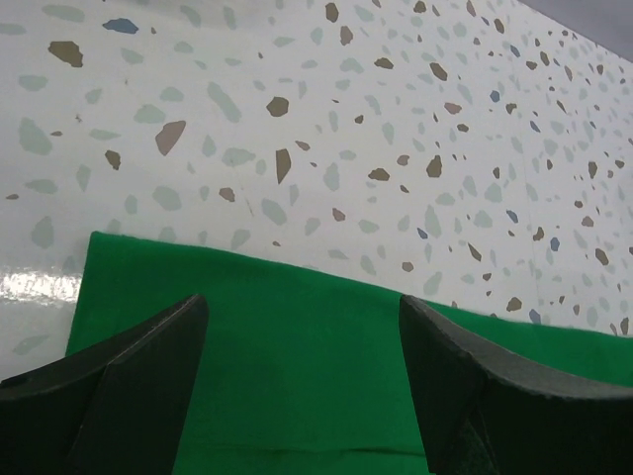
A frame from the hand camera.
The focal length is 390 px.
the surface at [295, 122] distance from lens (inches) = 11.0
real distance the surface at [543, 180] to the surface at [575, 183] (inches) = 2.0
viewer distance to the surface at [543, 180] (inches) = 15.0
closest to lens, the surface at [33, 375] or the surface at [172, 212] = surface at [33, 375]
